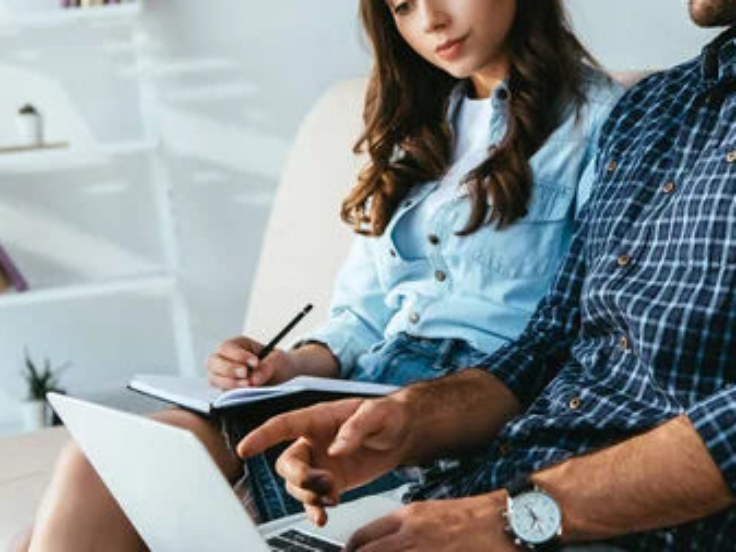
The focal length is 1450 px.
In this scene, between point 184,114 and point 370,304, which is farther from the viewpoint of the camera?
point 184,114

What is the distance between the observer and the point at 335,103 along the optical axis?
250 centimetres

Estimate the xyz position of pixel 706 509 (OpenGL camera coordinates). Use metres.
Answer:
(0.27, -0.19, -1.15)

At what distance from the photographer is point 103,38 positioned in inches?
134

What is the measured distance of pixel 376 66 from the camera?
6.78 ft

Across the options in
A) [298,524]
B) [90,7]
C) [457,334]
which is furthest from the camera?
[90,7]

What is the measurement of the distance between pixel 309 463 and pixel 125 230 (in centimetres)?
224

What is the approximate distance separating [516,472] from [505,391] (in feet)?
0.57

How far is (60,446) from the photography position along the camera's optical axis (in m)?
2.34

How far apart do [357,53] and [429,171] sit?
159 centimetres

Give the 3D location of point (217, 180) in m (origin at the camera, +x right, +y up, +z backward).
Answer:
(-0.36, 0.23, -3.51)

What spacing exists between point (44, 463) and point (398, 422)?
3.17 feet

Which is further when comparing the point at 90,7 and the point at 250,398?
the point at 90,7

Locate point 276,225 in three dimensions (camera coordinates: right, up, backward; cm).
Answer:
(-16, 9, -249)

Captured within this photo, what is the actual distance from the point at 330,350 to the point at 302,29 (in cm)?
169

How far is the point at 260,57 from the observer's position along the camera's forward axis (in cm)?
347

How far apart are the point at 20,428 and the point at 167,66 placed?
912 mm

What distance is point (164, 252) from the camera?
11.2ft

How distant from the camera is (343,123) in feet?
7.94

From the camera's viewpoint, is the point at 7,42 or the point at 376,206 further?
the point at 7,42

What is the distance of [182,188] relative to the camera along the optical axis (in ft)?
11.5

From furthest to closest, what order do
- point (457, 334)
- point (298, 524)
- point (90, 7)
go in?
point (90, 7), point (457, 334), point (298, 524)

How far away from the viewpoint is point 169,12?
3.42 m
